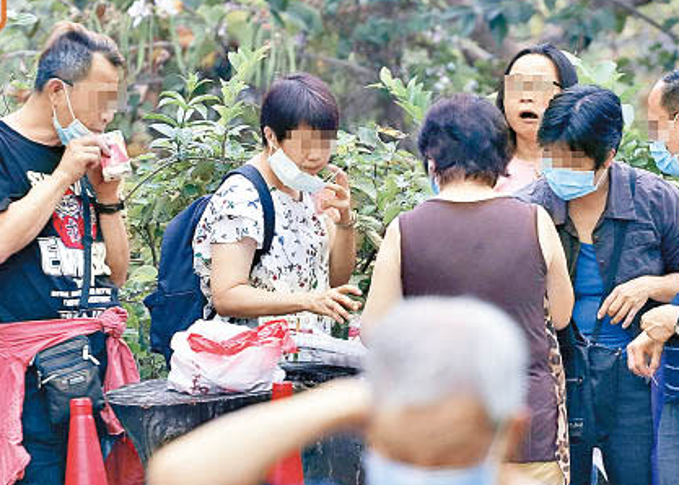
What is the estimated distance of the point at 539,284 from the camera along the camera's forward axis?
25.1 ft

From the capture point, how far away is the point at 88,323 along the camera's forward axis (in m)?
8.75

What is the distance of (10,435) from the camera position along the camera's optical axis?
848 cm

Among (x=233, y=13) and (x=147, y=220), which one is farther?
(x=233, y=13)

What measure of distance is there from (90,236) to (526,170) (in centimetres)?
159

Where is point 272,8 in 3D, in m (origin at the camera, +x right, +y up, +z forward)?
(-0.38, 1.32, 17.40)

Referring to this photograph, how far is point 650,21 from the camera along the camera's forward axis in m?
19.3

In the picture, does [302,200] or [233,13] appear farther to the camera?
[233,13]

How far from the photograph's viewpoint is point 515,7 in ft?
59.4

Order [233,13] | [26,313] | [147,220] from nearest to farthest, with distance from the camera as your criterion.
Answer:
[26,313]
[147,220]
[233,13]

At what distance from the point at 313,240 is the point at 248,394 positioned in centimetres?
66

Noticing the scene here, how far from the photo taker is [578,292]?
8777mm

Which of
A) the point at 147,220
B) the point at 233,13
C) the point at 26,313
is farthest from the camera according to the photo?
the point at 233,13

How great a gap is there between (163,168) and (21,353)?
7.08 ft

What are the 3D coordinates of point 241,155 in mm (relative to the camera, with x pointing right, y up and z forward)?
(-338, 301, 10653)

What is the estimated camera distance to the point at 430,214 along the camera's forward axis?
25.0 ft

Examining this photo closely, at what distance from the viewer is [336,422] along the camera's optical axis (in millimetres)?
3851

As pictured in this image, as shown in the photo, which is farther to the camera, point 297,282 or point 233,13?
point 233,13

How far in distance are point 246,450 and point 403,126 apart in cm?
1714

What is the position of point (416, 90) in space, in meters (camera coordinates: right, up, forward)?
(0.28, 0.55, 11.06)

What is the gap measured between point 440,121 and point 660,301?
134 cm

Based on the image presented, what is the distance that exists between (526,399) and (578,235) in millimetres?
1210

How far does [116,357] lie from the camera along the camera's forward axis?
359 inches
